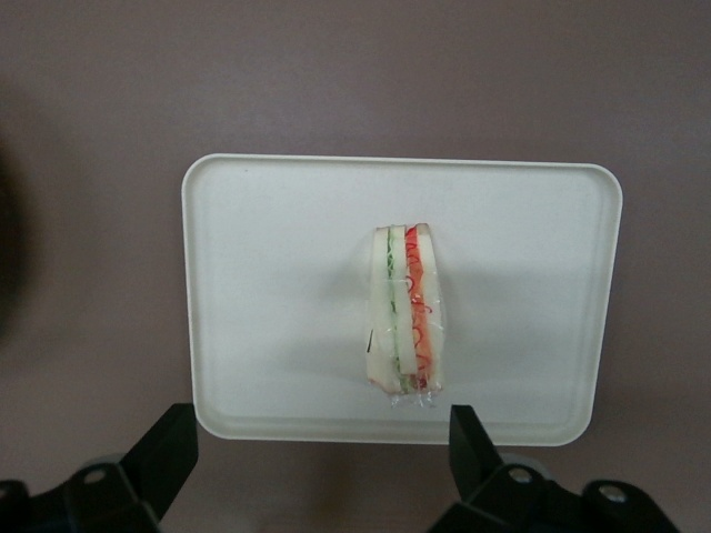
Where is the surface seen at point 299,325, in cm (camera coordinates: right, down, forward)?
(-5.5, 5.0, 40.0)

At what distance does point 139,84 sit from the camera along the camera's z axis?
0.361 metres

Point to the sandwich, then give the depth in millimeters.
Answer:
(404, 310), 329 millimeters

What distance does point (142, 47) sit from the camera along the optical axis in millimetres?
355

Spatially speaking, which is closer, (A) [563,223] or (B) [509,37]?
(B) [509,37]

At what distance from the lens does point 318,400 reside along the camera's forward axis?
1.362 feet

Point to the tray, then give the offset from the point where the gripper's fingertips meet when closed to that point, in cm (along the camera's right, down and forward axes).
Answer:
(267, 222), offset (-6.9, -9.6, 21.8)

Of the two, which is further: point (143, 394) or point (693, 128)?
point (143, 394)

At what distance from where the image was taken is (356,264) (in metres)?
0.389

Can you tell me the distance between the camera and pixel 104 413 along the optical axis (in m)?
0.421

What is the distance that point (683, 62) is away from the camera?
0.354 metres

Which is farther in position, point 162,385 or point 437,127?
point 162,385

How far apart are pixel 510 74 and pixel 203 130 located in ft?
0.862

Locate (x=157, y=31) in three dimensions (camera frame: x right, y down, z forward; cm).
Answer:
(-16.6, -19.9, 35.3)

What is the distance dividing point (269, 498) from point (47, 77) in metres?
0.437

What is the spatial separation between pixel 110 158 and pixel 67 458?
302mm

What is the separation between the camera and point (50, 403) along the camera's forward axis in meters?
0.419

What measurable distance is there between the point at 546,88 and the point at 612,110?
60 millimetres

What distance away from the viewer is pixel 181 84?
1.184 feet
